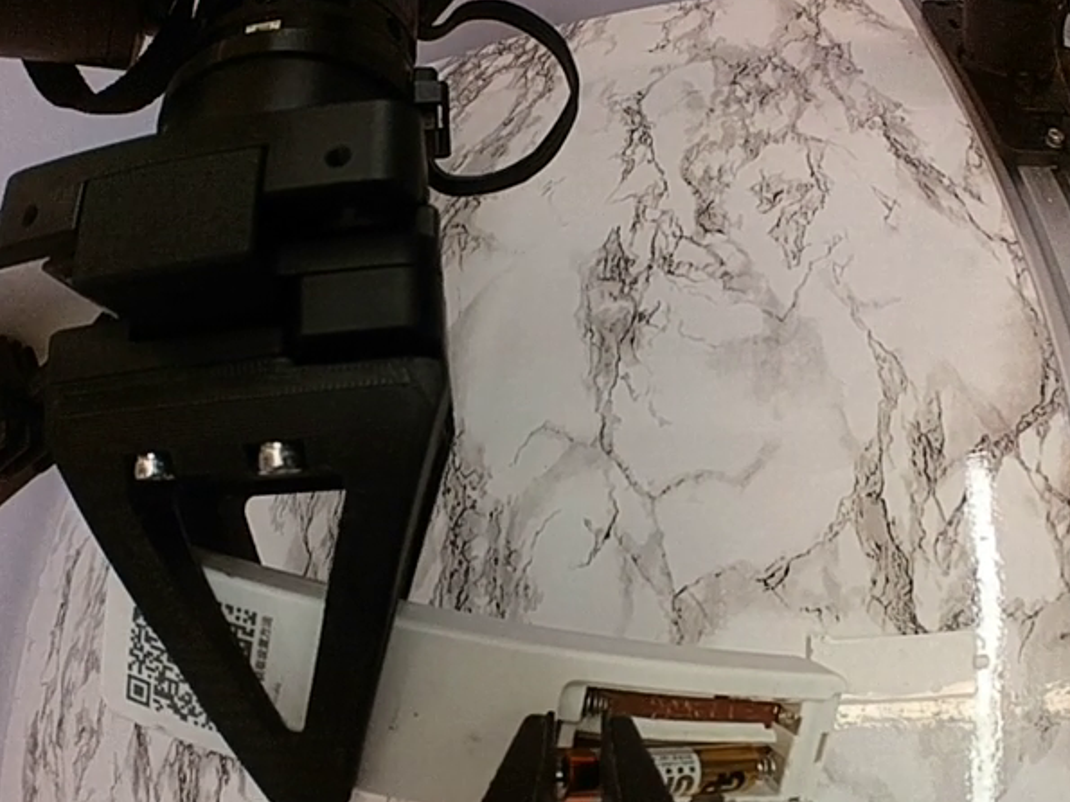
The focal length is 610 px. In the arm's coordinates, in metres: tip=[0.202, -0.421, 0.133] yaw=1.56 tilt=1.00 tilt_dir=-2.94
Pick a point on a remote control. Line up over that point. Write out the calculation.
Remote control: at (490, 686)
Where the gripper would land: (583, 740)
Offset right in the picture ≈ -0.014 m
Offset up in the picture ≈ 0.010 m
Picture right, in the arm's axes = (cos(yaw), sin(yaw)) = (cos(1.56), sin(1.56)) = (0.011, 1.000)
Picture up, in the arm's axes = (-sin(yaw), cos(yaw)) = (-1.000, 0.011)
Move = offset right × picture right + offset up × picture up = -0.014 × (0.011, 1.000) + 0.010 × (-1.000, 0.011) = (-0.010, -0.014) m
Goal = tip + move = (0.202, -0.421) + (-0.010, -0.014) = (0.192, -0.435) m
Distance to move = √((-0.010)² + (-0.014)²) = 0.017 m
Lined up before the move (within 0.02 m)? 0.017 < 0.02, so yes
